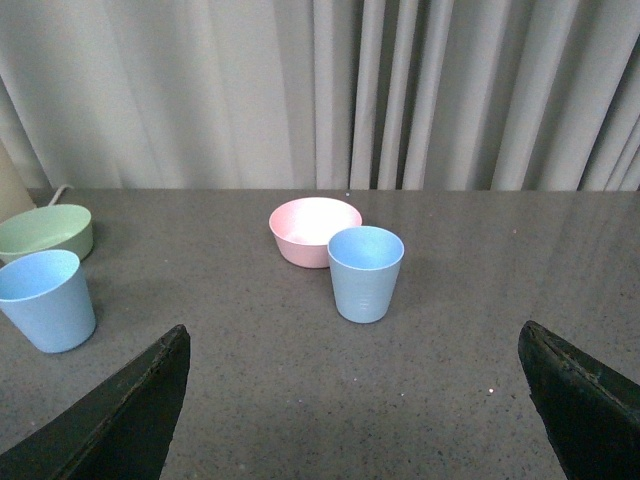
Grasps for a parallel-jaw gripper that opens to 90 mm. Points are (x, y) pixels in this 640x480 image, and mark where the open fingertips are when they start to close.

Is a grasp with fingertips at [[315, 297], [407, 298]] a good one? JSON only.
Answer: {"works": false, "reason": "slips"}

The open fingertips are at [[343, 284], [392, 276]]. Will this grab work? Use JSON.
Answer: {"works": false, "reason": "too_narrow"}

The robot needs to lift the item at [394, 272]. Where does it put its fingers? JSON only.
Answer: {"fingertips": [[321, 265], [407, 271]]}

